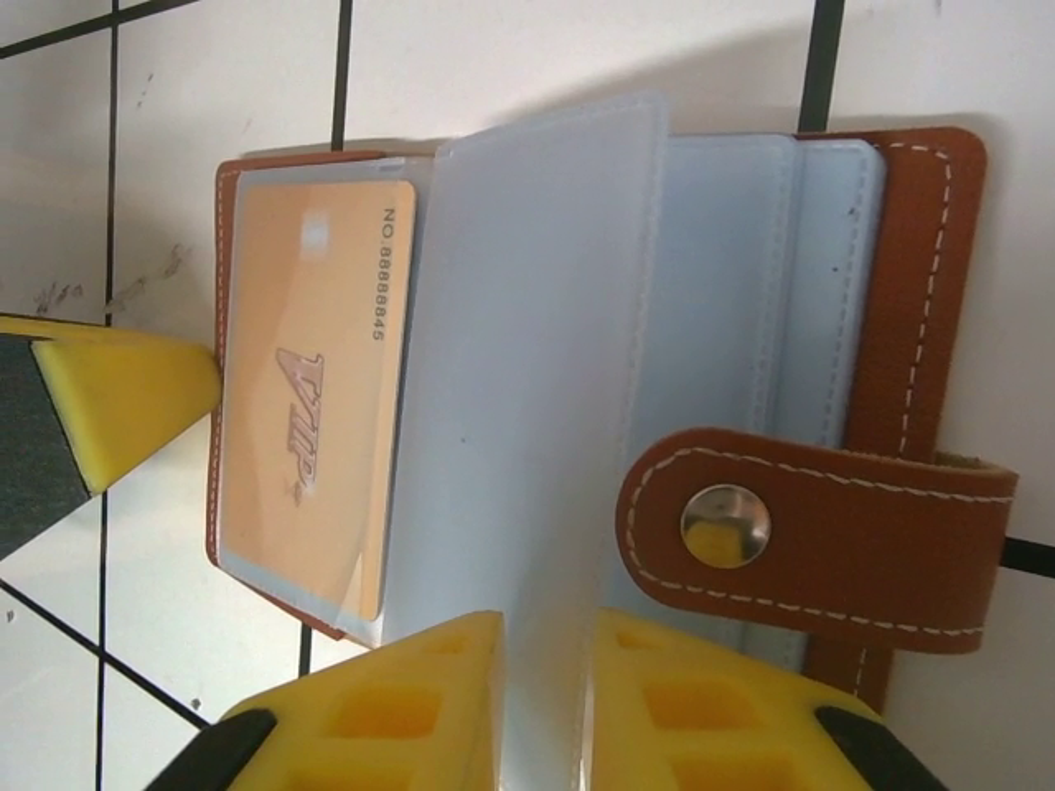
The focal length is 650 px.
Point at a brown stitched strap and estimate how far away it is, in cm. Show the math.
Position in the image: (881, 556)
Edges: (619, 516), (998, 561)
Size in pixels = √((998 - 619)² + (561 - 516)²) = 382 px
Physical size ≈ 4.2 cm
Distance from the camera = focal length · physical size / size in pixels = 650 · 4.2 / 382 = 7.1 cm
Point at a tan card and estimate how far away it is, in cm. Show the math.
Position in the image: (320, 276)
Edges: (293, 586), (327, 185)
Size in pixels = √((327 - 293)² + (586 - 185)²) = 402 px
Physical size ≈ 8.4 cm
Distance from the camera = focal length · physical size / size in pixels = 650 · 8.4 / 402 = 13.6 cm
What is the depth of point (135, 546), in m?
0.201
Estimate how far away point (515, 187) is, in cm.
10.0
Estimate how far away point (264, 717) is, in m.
0.063
